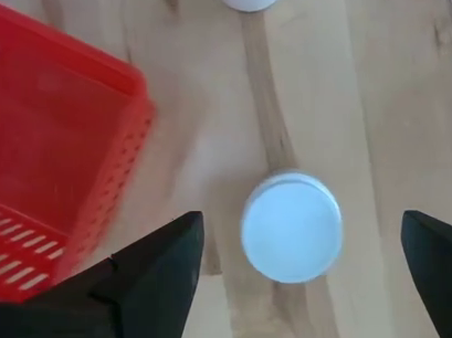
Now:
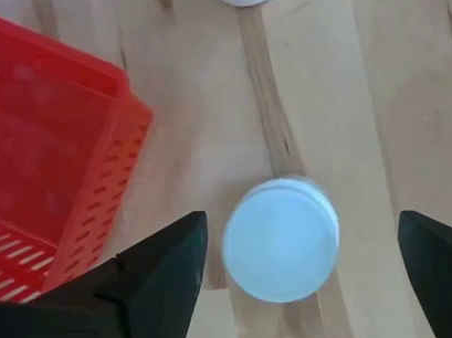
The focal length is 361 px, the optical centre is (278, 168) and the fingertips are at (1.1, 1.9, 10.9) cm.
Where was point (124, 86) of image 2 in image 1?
[142, 86]
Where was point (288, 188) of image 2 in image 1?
[301, 182]
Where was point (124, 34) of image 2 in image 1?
[129, 31]
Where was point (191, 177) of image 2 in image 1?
[191, 169]
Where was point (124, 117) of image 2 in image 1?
[137, 114]
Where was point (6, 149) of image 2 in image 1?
[10, 136]
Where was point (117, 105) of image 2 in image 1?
[134, 103]
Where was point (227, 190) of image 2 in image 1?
[226, 182]
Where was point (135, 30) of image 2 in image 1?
[141, 28]
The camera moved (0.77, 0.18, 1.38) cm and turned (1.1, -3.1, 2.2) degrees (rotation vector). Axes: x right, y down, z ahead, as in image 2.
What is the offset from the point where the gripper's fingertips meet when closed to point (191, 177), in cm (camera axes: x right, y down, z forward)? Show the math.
In image 1: (191, 169)
Lens distortion: small
Corrected for the turn = (191, 169) rotated by (-1.1, 3.1, -2.2) degrees = (212, 179)
Disparity in x = 212 - 191 = 21 px
Pixels from centre = 212 - 278 = -66 px
Depth = (focal length * move right - pixels from centre * move ahead) / disparity = (361 * 0.77 - (-66) * 1.38) / 21 = (277.97 - (-91.08)) / 21 = 369.05 / 21 = 17.6 cm
Right of the camera = (x - centre x) * depth / focal length = (191 - 278) * 17.6 / 361 = -4.2 cm
Down from the camera = (y - centre y) * depth / focal length = (177 - 168) * 17.6 / 361 = 0.4 cm
Offset = (right, down, depth) - fingertips = (-4.2, 0.4, 17.6) - (1.1, 1.9, 10.9) = (-5.3, -1.5, 6.7) cm
Would the fingertips close on that exact spot? no
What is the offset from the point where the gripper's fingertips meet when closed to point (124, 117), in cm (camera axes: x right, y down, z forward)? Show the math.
In image 1: (137, 114)
Lens distortion: small
Corrected for the turn = (137, 114) rotated by (-1.1, 3.1, -2.2) degrees = (158, 127)
Disparity in x = 158 - 124 = 34 px
Pixels from centre = 158 - 278 = -120 px
Depth = (focal length * move right - pixels from centre * move ahead) / disparity = (361 * 0.77 - (-120) * 1.38) / 34 = (277.97 - (-165.6)) / 34 = 443.57 / 34 = 13.0 cm
Right of the camera = (x - centre x) * depth / focal length = (124 - 278) * 13.0 / 361 = -5.5 cm
Down from the camera = (y - centre y) * depth / focal length = (117 - 168) * 13.0 / 361 = -1.8 cm
Offset = (right, down, depth) - fingertips = (-5.5, -1.8, 13.0) - (1.1, 1.9, 10.9) = (-6.6, -3.7, 2.1) cm
Would the fingertips close on that exact spot? no
